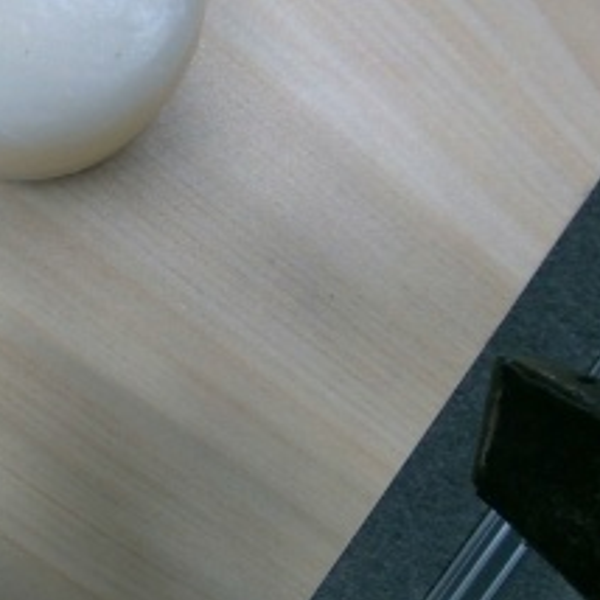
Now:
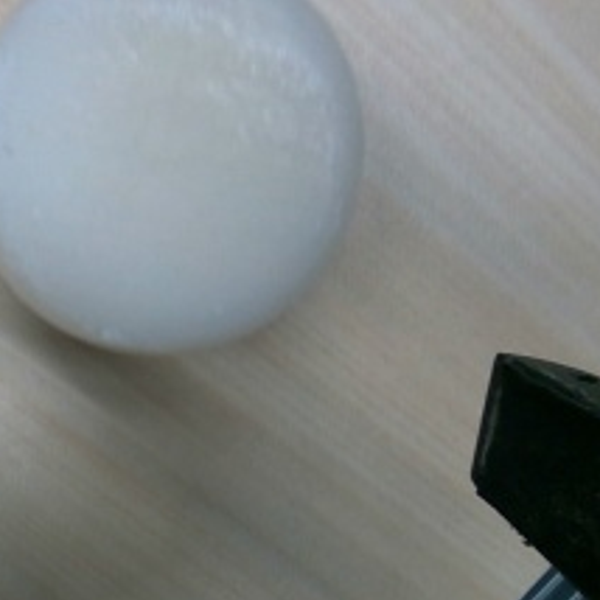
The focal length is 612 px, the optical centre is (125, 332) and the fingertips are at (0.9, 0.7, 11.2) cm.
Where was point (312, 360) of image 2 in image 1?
[189, 218]
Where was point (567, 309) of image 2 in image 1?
[422, 169]
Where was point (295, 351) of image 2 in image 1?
[169, 208]
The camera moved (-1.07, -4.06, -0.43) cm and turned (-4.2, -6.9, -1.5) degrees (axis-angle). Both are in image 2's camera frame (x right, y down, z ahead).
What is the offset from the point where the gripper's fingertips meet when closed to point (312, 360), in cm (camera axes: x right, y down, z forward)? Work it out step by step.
In image 1: (189, 218)
Lens distortion: small
With the camera's turn undone = (189, 218) rotated by (4.2, 6.9, 1.5) degrees = (270, 171)
Shift in y = 171 - 360 = -189 px
Pixels from centre = 171 - 332 = -161 px
Depth = (focal length * move down - pixels from centre * move ahead) / shift = (612 * (-4.06) - (-161) * (-0.43)) / (-189) = (-2484.72 - 69.23) / (-189) = -2553.95 / (-189) = 13.5 cm
Right of the camera = (x - centre x) * depth / focal length = (312 - 125) * 13.5 / 612 = 4.1 cm
Down from the camera = (y - centre y) * depth / focal length = (360 - 332) * 13.5 / 612 = 0.6 cm
From the fingertips = (right, down, depth) - fingertips = (4.1, 0.6, 13.5) - (0.9, 0.7, 11.2) = (3.2, -0.1, 2.3) cm
Between the fingers? no
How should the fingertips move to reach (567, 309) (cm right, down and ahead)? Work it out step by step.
In image 1: (422, 169)
Lens distortion: small
With the camera's turn undone = (422, 169) rotated by (4.2, 6.9, 1.5) degrees = (533, 116)
Shift in y = 116 - 309 = -193 px
Pixels from centre = 116 - 332 = -216 px
Depth = (focal length * move down - pixels from centre * move ahead) / shift = (612 * (-4.06) - (-216) * (-0.43)) / (-193) = (-2484.72 - 92.88) / (-193) = -2577.6 / (-193) = 13.4 cm
Right of the camera = (x - centre x) * depth / focal length = (567 - 125) * 13.4 / 612 = 9.7 cm
Down from the camera = (y - centre y) * depth / focal length = (309 - 332) * 13.4 / 612 = -0.5 cm
From the fingertips = (right, down, depth) - fingertips = (9.7, -0.5, 13.4) - (0.9, 0.7, 11.2) = (8.8, -1.2, 2.2) cm
Between the fingers? no
